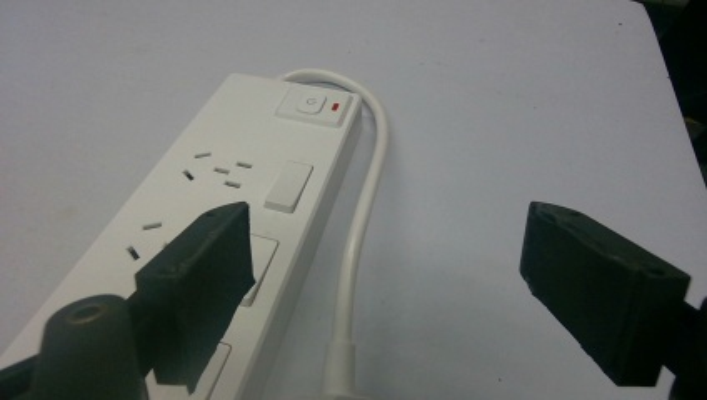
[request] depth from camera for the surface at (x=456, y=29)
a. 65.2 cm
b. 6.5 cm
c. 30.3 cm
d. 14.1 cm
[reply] c. 30.3 cm
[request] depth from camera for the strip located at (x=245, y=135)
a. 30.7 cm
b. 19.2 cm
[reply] b. 19.2 cm
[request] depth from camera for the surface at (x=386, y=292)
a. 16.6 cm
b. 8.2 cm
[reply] a. 16.6 cm
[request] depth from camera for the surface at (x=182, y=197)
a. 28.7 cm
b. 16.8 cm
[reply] b. 16.8 cm
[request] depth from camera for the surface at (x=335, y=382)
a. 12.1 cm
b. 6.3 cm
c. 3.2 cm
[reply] a. 12.1 cm
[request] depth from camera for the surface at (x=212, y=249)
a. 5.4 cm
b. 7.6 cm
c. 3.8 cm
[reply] b. 7.6 cm
